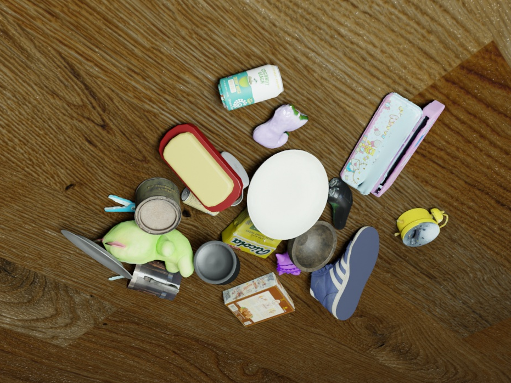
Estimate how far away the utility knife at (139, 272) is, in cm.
119.2
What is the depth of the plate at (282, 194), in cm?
100.1
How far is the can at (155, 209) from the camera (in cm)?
98.8
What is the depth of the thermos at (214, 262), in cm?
109.7
